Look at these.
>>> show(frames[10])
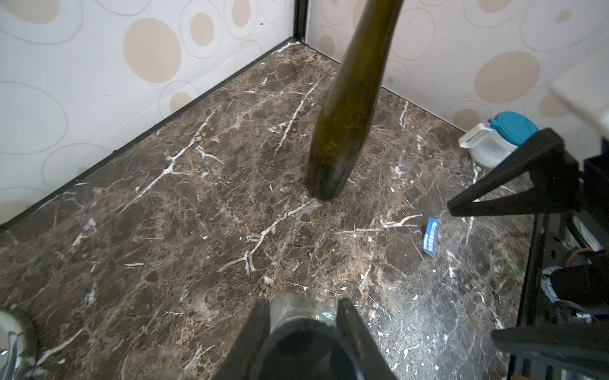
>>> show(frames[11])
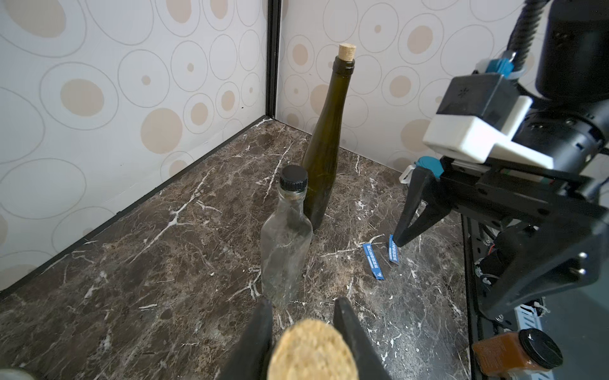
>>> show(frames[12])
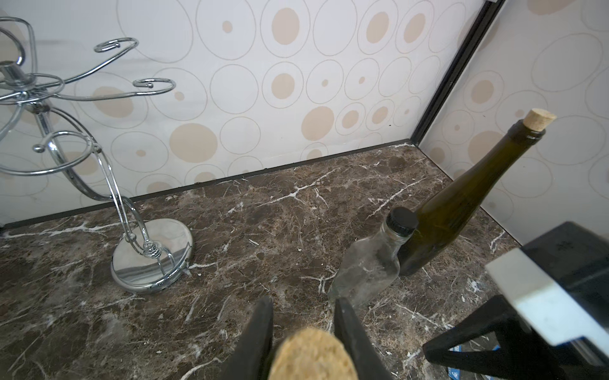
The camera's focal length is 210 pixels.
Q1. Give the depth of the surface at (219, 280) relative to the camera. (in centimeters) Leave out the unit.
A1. 41.7

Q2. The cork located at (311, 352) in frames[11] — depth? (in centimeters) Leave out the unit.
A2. 6.0

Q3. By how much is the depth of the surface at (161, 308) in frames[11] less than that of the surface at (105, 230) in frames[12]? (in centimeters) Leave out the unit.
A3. 10.7

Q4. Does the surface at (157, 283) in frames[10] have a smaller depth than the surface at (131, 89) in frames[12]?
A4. yes

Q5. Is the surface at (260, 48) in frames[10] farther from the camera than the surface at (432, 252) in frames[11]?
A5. yes

